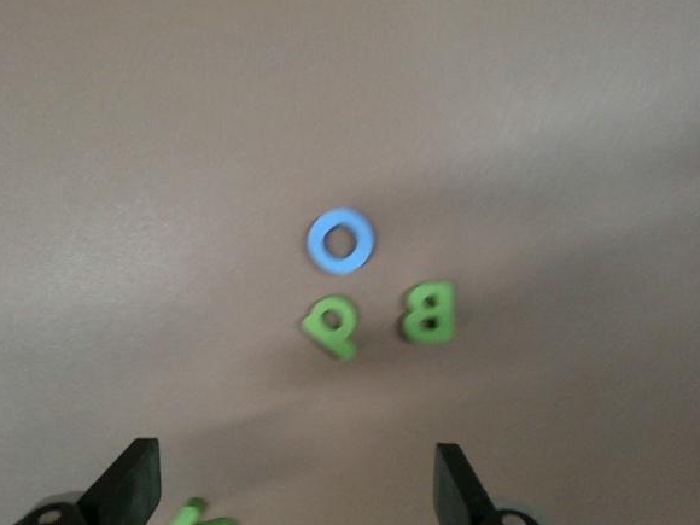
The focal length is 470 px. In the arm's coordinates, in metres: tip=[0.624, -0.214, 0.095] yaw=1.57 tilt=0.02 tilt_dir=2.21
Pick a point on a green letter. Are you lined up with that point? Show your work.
Green letter: pixel (332, 337)
Where the gripper would land: (306, 386)
Offset right in the picture ≈ 0.015 m
Offset up in the picture ≈ 0.029 m
Picture right, in the arm's axes = (cos(yaw), sin(yaw)) = (cos(1.57), sin(1.57)) = (0.001, 1.000)
Picture up, in the arm's axes = (-sin(yaw), cos(yaw)) = (-1.000, 0.001)
Move = offset right × picture right + offset up × picture up = 0.015 × (0.001, 1.000) + 0.029 × (-1.000, 0.001) = (-0.029, 0.015) m
Target = tip + move = (0.624, -0.214) + (-0.029, 0.015) = (0.595, -0.199) m
Distance to move = √((-0.029)² + 0.015²) = 0.033 m
Lined up (within 0.02 m)? 0.033 ≥ 0.02, so no
